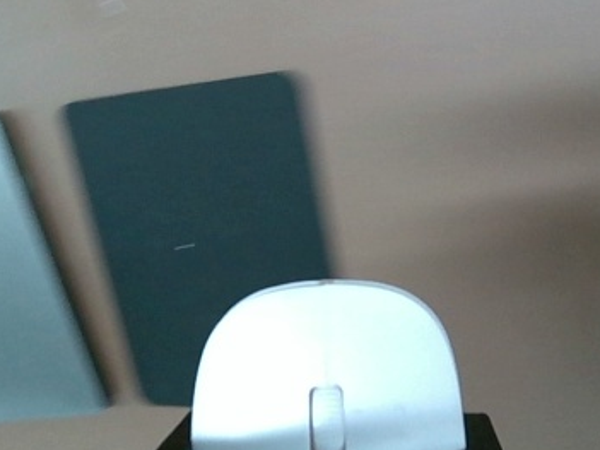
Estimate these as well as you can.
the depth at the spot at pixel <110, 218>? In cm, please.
43.7cm
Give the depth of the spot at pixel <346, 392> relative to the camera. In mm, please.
137mm
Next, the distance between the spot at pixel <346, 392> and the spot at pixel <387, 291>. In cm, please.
2.2cm
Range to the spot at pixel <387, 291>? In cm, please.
14.1cm
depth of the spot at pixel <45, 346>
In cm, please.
48.1cm
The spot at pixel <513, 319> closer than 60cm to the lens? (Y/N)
Y
